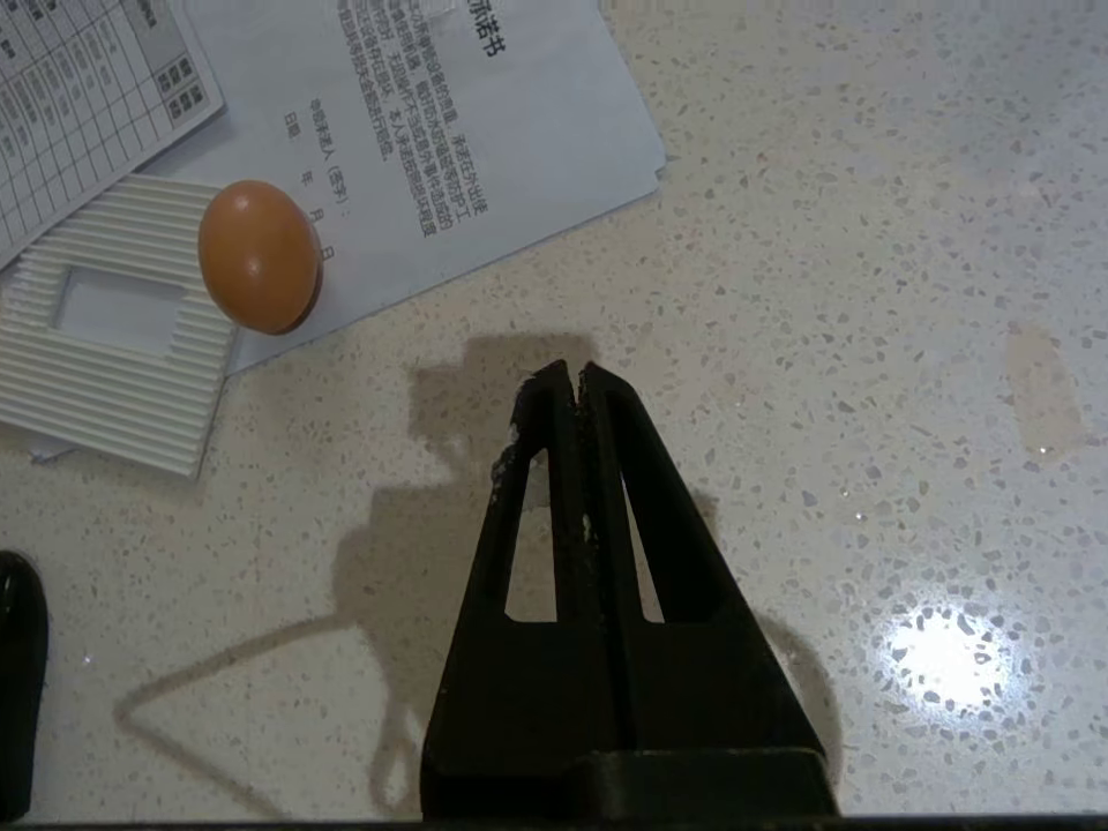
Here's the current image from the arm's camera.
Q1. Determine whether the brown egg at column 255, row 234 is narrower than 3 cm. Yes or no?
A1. no

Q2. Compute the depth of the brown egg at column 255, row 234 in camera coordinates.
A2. ~284 mm

